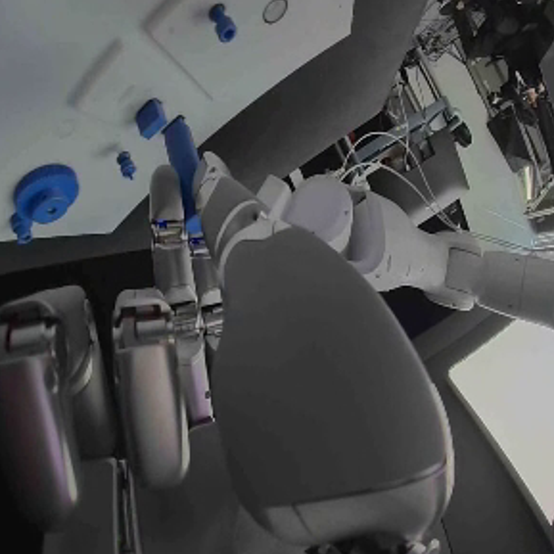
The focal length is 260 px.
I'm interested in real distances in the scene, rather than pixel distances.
dist point (326,29) to point (428,117):
142 cm.
distance camera to point (271,77):
25 cm.
spatial distance point (376,12) to point (271,77):
14 cm.
straight-line distance point (91,204) to point (221,83):
18 cm.
point (453,349) camera distance:
244 cm.
camera-nearest of point (221,83) and point (91,204):
Point (221,83).
